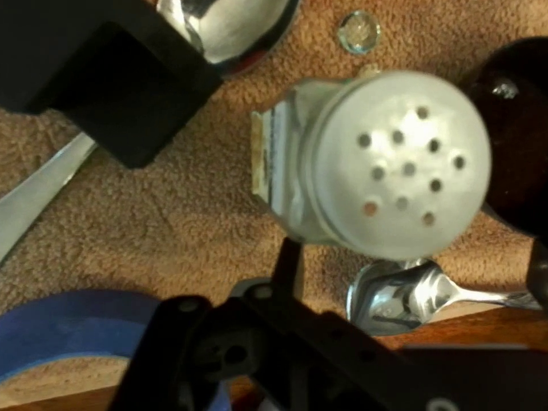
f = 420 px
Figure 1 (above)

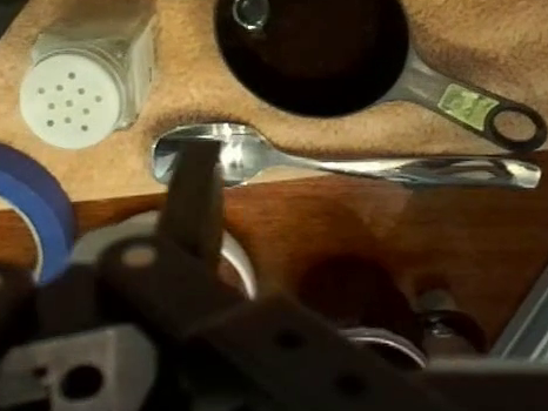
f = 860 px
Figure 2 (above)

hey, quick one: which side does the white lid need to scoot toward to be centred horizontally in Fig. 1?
left
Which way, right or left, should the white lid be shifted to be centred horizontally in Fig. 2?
right
